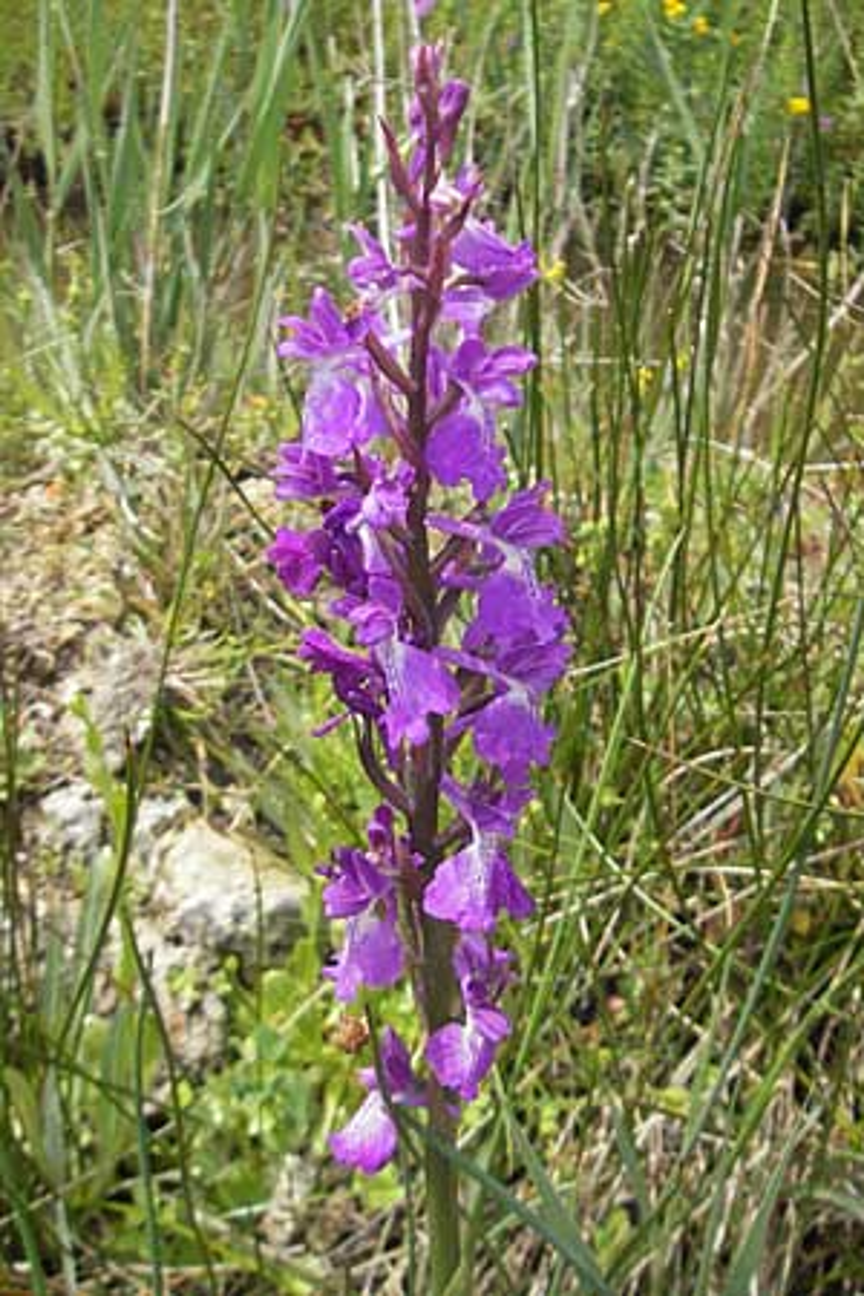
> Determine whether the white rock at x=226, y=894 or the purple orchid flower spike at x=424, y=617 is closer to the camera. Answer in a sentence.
When the white rock at x=226, y=894 and the purple orchid flower spike at x=424, y=617 are compared by distance to the camera, the closer is the purple orchid flower spike.
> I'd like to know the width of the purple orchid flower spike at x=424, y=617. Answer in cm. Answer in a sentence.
Width-wise, the purple orchid flower spike at x=424, y=617 comes in at 4.6 cm.
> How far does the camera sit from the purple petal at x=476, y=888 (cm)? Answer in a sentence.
The purple petal at x=476, y=888 appears at a camera distance of 47.7 cm.
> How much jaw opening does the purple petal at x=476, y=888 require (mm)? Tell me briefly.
For the purple petal at x=476, y=888, the width is 17 mm.
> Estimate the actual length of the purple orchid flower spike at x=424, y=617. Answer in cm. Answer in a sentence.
At full length, the purple orchid flower spike at x=424, y=617 measures close to 22.9 cm.
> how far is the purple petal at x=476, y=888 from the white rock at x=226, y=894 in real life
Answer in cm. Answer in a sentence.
The white rock at x=226, y=894 and the purple petal at x=476, y=888 sit about 27.4 cm from each other.
